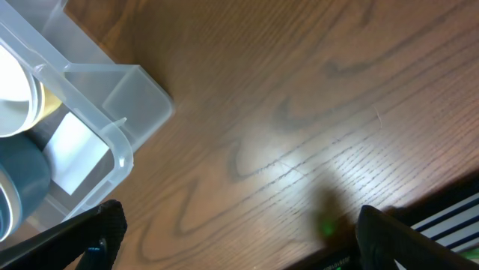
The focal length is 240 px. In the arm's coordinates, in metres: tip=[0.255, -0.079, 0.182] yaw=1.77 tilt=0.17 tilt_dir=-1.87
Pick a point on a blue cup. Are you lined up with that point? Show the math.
Blue cup: at (25, 175)
Spot straight below the gripper: (263, 106)
Gap right in the image: about -0.286 m
Gap up in the image: about -0.086 m
Image right, in the arm's axes = (cos(yaw), sin(yaw)) = (cos(1.77), sin(1.77)) = (-0.198, 0.980)
Image up, in the arm's axes = (-sin(yaw), cos(yaw)) = (-0.980, -0.198)
Move = gap right * image right + gap up * image up = -0.286 * (-0.198, 0.980) + (-0.086) * (-0.980, -0.198) = (0.141, -0.263) m
New position = tip + move = (0.255, -0.079) + (0.141, -0.263) = (0.396, -0.342) m
Length of the move = sqrt(0.141^2 + (-0.263)^2) = 0.298 m
Lined up (within 0.02 m)? 0.298 >= 0.02, so no
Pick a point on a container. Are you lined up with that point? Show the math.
Container: at (107, 91)
Spot straight below the gripper: (263, 106)
Gap right in the image: about -0.191 m
Gap up in the image: about 0.012 m
Image right, in the arm's axes = (cos(yaw), sin(yaw)) = (cos(1.77), sin(1.77)) = (-0.198, 0.980)
Image up, in the arm's axes = (-sin(yaw), cos(yaw)) = (-0.980, -0.198)
Move = gap right * image right + gap up * image up = -0.191 * (-0.198, 0.980) + 0.012 * (-0.980, -0.198) = (0.026, -0.190) m
New position = tip + move = (0.255, -0.079) + (0.026, -0.190) = (0.281, -0.269) m
Length of the move = sqrt(0.026^2 + (-0.190)^2) = 0.192 m
Lined up (within 0.02 m)? 0.192 >= 0.02, so no
